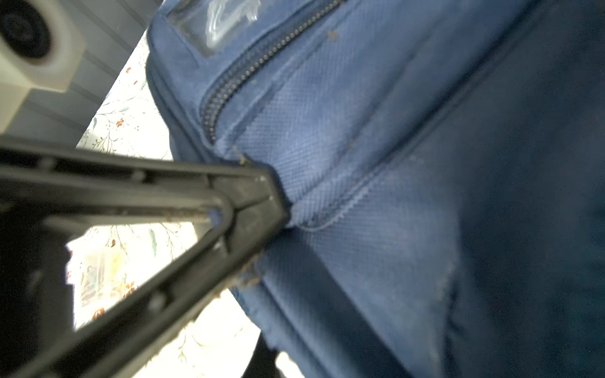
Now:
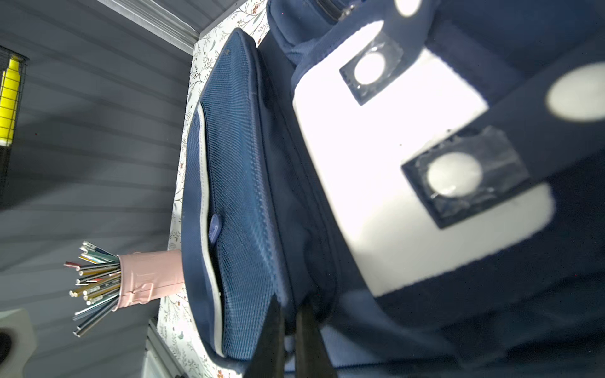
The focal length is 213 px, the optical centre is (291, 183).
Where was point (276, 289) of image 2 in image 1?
moved
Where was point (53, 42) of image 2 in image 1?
out of view
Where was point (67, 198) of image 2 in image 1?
out of view
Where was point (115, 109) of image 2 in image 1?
out of view
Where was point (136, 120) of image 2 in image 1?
out of view
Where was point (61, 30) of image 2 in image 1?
out of view
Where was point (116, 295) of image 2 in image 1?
out of view
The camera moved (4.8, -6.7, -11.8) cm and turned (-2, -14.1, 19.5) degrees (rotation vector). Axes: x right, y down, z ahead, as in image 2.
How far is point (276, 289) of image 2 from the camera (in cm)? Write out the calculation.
In image 1: it moved, so can't triangulate
Depth by eye ≈ 8.4 cm
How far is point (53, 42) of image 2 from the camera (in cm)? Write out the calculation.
In image 1: out of view, so can't triangulate
Depth by eye ≈ 41.5 cm
